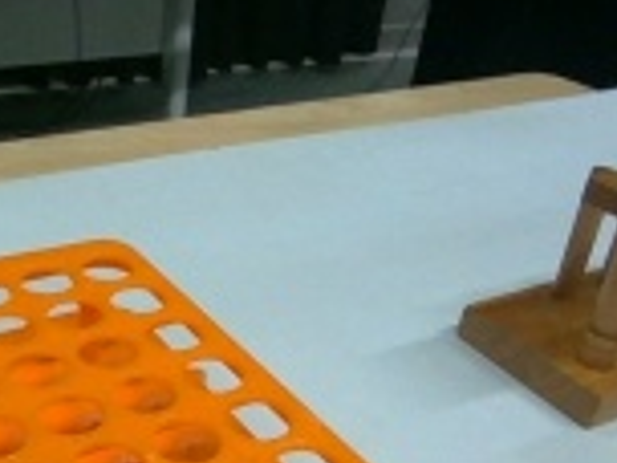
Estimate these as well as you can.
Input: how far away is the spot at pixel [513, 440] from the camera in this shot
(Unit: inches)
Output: 13.0 in.
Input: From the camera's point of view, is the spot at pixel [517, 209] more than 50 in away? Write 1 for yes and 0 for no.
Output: 0
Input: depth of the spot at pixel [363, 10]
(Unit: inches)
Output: Depth: 112.7 in.
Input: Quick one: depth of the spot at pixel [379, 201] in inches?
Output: Close to 19.6 in.
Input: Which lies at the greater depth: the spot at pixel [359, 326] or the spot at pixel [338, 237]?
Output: Probably the spot at pixel [338, 237].
